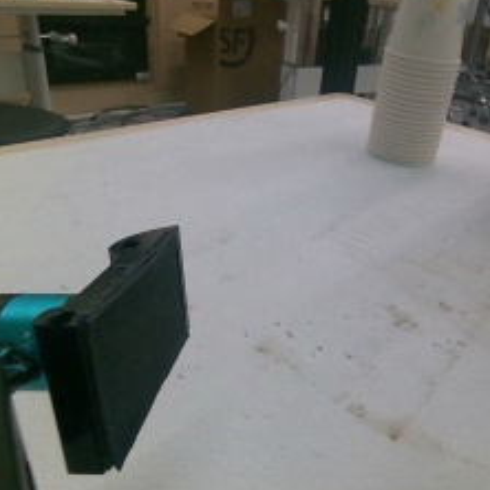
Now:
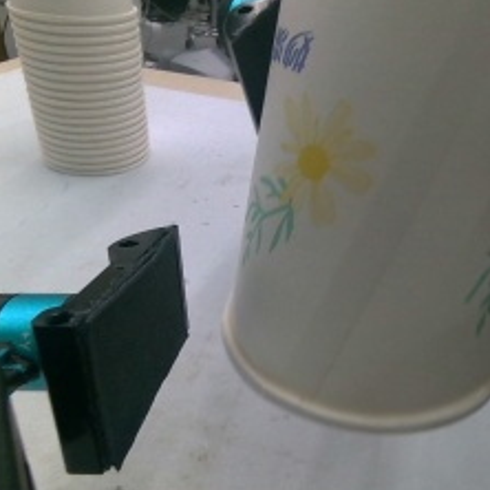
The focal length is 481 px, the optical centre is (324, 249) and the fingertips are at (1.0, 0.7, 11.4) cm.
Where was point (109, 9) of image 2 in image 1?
[447, 57]
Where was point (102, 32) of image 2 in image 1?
[438, 70]
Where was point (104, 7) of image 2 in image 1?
[445, 55]
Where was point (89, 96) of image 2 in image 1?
[417, 110]
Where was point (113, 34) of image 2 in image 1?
[444, 73]
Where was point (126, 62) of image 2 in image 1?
[445, 93]
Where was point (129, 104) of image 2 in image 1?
[438, 121]
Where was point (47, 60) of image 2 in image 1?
[399, 84]
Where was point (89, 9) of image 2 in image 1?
[436, 55]
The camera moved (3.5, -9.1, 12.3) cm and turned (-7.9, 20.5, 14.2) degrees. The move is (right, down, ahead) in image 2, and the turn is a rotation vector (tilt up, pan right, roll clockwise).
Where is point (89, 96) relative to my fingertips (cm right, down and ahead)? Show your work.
Same point in image 1: (417, 110)
Lens distortion: small
Without the rotation = (417, 110) rotated by (7.9, -20.5, -14.2) degrees = (197, 35)
Shift in x = 197 - 89 = 108 px
Pixels from centre = 197 - 324 = -127 px
Depth = (focal length * move right - pixels from centre * move ahead) / shift = (481 * 3.5 - (-127) * 12.3) / 108 = (1683.5 - (-1562.1)) / 108 = 3245.6 / 108 = 30.1 cm
Right of the camera ≈ -14.8 cm
Down from the camera ≈ -9.6 cm
From the fingertips = (right, down, depth) - fingertips = (-14.8, -9.6, 30.1) - (1.0, 0.7, 11.4) = (-15.8, -10.3, 18.7) cm
Between the fingers? no
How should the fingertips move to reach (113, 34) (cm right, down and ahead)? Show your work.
Same point in image 1: (444, 73)
Lens distortion: small
Without the rotation = (444, 73) rotated by (7.9, -20.5, -14.2) degrees = (215, -9)
Shift in x = 215 - 113 = 102 px
Pixels from centre = 215 - 324 = -109 px
Depth = (focal length * move right - pixels from centre * move ahead) / shift = (481 * 3.5 - (-109) * 12.3) / 102 = (1683.5 - (-1340.7)) / 102 = 3024.2 / 102 = 29.6 cm
Right of the camera ≈ -13.1 cm
Down from the camera ≈ -13.4 cm
From the fingertips = (right, down, depth) - fingertips = (-13.1, -13.4, 29.6) - (1.0, 0.7, 11.4) = (-14.1, -14.1, 18.2) cm
Between the fingers? no
